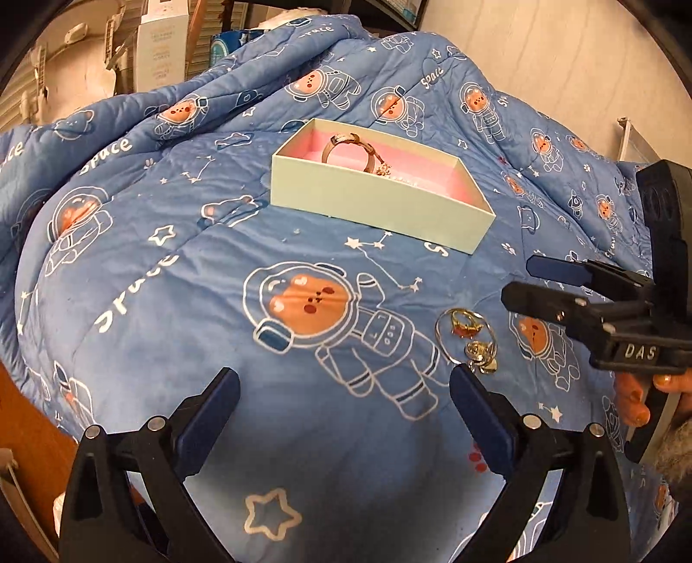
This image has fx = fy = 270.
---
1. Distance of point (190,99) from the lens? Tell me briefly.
I'd say 9.6 in.
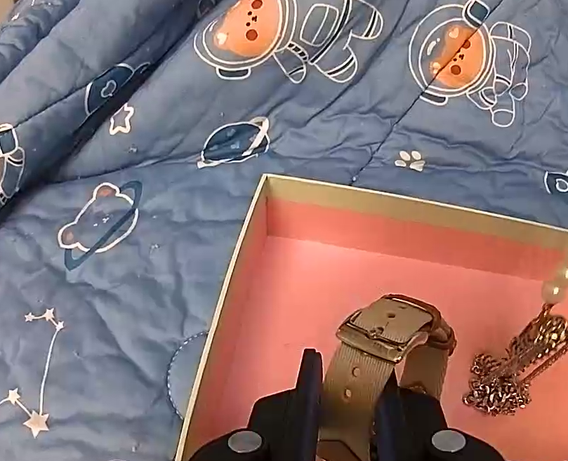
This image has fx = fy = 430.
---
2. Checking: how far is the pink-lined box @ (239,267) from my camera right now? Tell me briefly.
It's roughly 7.4 in from the lens.
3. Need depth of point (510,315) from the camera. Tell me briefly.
Point (510,315) sits about 8.4 in away.
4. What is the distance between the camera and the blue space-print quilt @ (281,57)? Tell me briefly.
Depth: 9.9 in.
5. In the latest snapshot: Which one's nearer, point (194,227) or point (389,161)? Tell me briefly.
Closer: point (194,227)
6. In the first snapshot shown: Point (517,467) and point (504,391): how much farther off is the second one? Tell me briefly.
Just about 4.0 in.
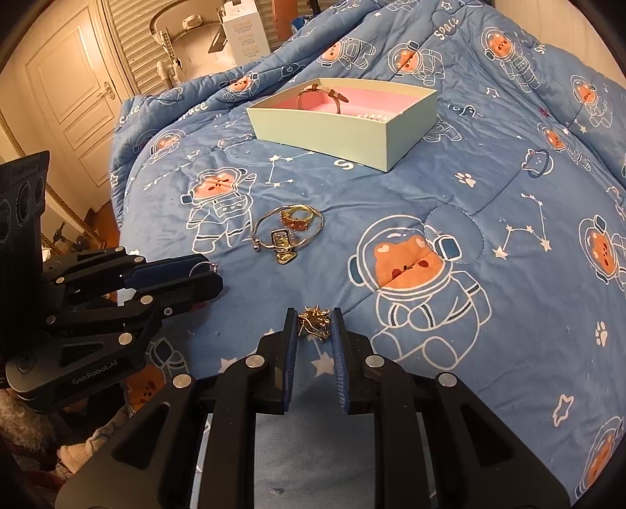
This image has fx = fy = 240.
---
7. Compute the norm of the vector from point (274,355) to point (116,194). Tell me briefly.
Somewhere around 20.7 in.
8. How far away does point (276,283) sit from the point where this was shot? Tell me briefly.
Estimated at 5.9 in.
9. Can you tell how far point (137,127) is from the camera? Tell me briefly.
Roughly 13.6 in from the viewpoint.
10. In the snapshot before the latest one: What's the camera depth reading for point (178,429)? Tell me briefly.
It's roughly 7.1 in from the lens.
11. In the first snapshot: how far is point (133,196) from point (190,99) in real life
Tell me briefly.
Just about 7.2 in.
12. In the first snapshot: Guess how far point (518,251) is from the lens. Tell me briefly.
The camera is 10.8 in from point (518,251).
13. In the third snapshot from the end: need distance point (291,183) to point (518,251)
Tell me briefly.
About 10.6 in apart.
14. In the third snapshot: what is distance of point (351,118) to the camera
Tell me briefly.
About 7.2 in.
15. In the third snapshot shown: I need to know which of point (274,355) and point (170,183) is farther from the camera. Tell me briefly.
It would be point (170,183).
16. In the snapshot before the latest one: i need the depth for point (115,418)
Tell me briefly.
Roughly 7.0 in from the viewpoint.
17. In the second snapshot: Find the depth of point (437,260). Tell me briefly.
9.2 in from the camera.
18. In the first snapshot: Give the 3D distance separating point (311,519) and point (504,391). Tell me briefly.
~5.6 in
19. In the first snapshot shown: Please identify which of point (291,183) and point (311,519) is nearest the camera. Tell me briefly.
Looks like point (311,519).
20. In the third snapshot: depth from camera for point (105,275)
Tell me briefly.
4.4 in.
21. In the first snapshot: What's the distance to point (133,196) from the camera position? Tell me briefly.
7.1 in or so.
